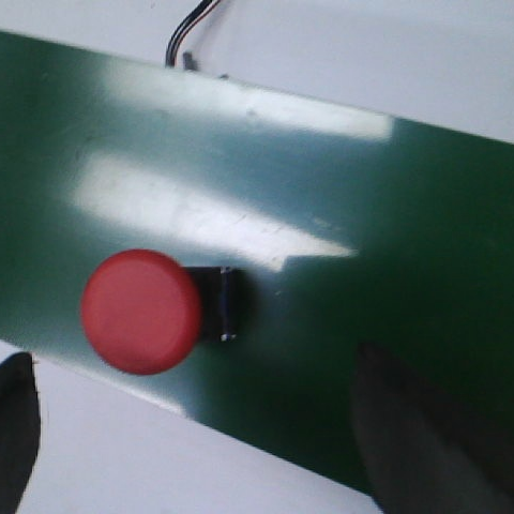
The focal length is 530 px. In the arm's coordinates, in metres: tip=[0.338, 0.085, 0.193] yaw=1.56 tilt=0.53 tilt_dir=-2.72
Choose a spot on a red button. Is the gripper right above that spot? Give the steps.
Red button: pixel (141, 310)
Going straight down, the gripper lands at: (266, 350)
Gap right in the picture ≈ -0.020 m
Gap up in the picture ≈ 0.017 m
Picture right, in the arm's axes = (cos(yaw), sin(yaw)) = (cos(1.56), sin(1.56)) = (0.011, 1.000)
Picture up, in the arm's axes = (-sin(yaw), cos(yaw)) = (-1.000, 0.011)
Move = gap right × picture right + gap up × picture up = -0.020 × (0.011, 1.000) + 0.017 × (-1.000, 0.011) = (-0.017, -0.020) m
Goal = tip + move = (0.338, 0.085) + (-0.017, -0.020) = (0.321, 0.065) m
Length of the move = √((-0.017)² + (-0.020)²) = 0.026 m
Lined up (within 0.02 m)? 0.026 ≥ 0.02, so no
